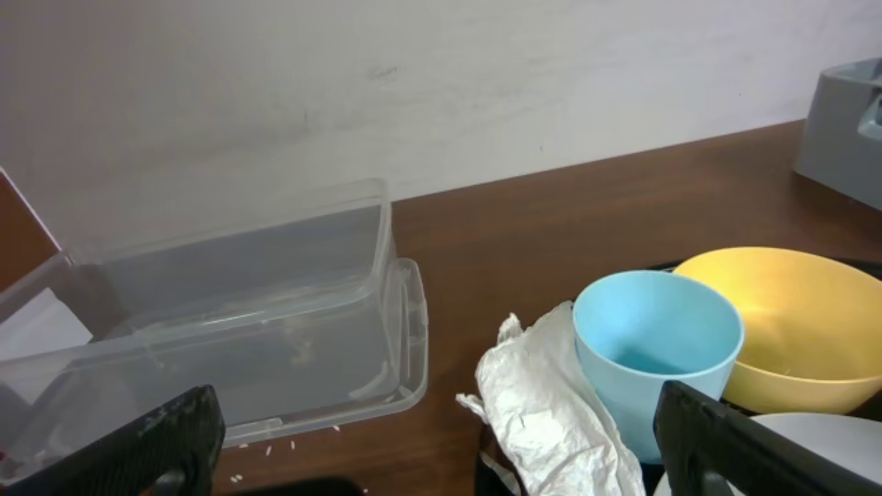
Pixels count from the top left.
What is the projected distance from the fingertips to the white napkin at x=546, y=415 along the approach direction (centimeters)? 10.1
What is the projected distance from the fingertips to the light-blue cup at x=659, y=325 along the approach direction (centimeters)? 14.3
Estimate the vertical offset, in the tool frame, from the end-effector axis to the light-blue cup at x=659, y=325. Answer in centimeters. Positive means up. -8.2
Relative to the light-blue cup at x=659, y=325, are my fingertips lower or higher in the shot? lower
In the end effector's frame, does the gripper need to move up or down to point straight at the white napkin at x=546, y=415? down
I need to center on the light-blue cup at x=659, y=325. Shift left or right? right
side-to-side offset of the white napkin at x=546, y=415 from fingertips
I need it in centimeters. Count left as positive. -5.5
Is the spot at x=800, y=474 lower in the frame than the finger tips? yes
